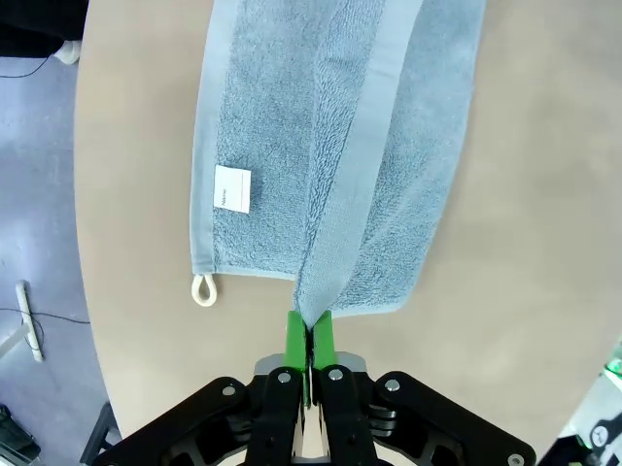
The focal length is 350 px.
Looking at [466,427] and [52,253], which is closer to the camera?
[466,427]

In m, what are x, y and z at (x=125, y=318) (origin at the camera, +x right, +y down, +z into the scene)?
(-0.178, 0.077, 0.305)

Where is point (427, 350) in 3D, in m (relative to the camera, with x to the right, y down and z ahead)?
(0.109, 0.102, 0.301)

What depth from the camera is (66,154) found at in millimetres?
1141

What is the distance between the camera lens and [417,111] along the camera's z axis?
0.748 feet

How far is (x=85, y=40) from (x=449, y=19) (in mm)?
292

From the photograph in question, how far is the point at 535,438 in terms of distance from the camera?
35.0 cm

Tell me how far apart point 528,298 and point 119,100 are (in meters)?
0.393

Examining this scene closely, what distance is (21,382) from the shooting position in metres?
1.657

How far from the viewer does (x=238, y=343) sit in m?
0.306

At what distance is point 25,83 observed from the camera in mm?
1034

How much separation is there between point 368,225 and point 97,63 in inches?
10.13

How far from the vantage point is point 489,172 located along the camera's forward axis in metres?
0.244

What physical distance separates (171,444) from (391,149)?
0.218 metres

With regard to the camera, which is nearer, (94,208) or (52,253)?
(94,208)

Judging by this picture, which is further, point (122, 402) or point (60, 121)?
point (60, 121)

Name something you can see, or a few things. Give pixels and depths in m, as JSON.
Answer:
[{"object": "white label", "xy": [231, 188], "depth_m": 0.257}]

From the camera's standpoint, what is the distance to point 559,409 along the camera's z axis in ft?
1.085
